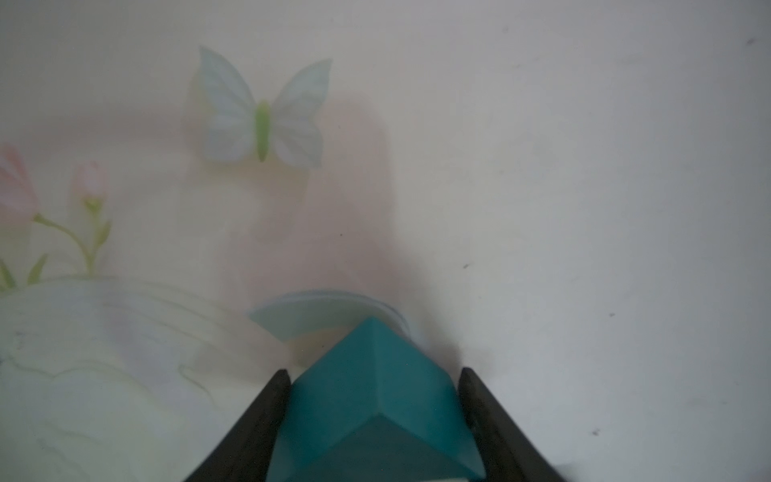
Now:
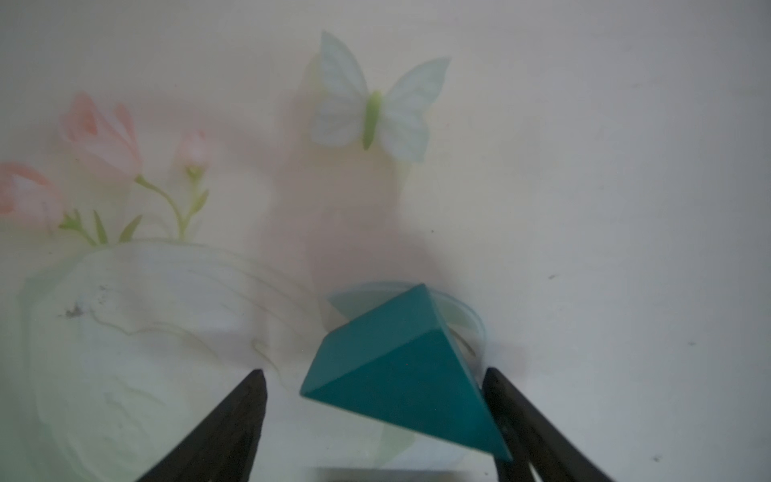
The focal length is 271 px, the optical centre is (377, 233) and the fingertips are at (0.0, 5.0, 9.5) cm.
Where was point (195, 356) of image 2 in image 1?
[124, 389]
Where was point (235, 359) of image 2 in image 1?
[165, 387]
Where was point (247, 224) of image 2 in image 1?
[156, 250]
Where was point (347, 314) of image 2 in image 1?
[270, 330]
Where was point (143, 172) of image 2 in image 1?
[40, 210]
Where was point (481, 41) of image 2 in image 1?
[362, 38]
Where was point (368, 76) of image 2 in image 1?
[253, 87]
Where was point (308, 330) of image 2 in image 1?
[234, 350]
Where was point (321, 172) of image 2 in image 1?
[221, 188]
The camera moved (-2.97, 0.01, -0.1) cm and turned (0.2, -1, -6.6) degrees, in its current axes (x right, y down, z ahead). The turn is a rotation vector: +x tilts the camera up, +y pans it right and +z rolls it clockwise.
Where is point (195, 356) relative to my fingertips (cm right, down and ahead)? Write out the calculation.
Same point in image 1: (124, 389)
Lens distortion: small
Corrected for the turn = (124, 389) rotated by (-0.2, 1, 6.6) degrees = (116, 358)
Parallax in x = 116 − 195 = -79 px
Pixels from centre = 116 − 377 = -261 px
Depth = (focal length × move right − pixels from centre × move ahead) / parallax = (271 × (-2.97) − (-261) × (-0.1)) / (-79) = (-804.87 − 26.1) / (-79) = -830.97 / (-79) = 10.5 cm
Right of the camera ≈ -7.0 cm
Down from the camera ≈ 4.5 cm
From the fingertips = (right, down, depth) − fingertips = (-7.0, 4.5, 10.5) − (0.0, 5.0, 9.5) = (-7.0, -0.5, 1.0) cm
Is that point where the fingertips would close? no
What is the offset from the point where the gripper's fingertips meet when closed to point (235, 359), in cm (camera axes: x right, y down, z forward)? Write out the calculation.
Same point in image 1: (165, 387)
Lens distortion: small
Corrected for the turn = (165, 387) rotated by (-0.2, 1, 6.6) degrees = (156, 361)
Parallax in x = 156 − 235 = -79 px
Pixels from centre = 156 − 377 = -221 px
Depth = (focal length × move right − pixels from centre × move ahead) / parallax = (271 × (-2.97) − (-221) × (-0.1)) / (-79) = (-804.87 − 22.1) / (-79) = -826.97 / (-79) = 10.5 cm
Right of the camera ≈ -5.5 cm
Down from the camera ≈ 4.6 cm
From the fingertips = (right, down, depth) − fingertips = (-5.5, 4.6, 10.5) − (0.0, 5.0, 9.5) = (-5.5, -0.4, 1.0) cm
Is that point where the fingertips would close? no
